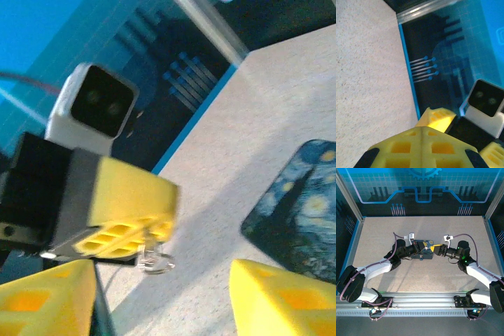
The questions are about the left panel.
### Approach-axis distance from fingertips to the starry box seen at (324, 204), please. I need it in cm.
Approx. 13.0 cm.

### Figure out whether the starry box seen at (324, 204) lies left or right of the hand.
Right.

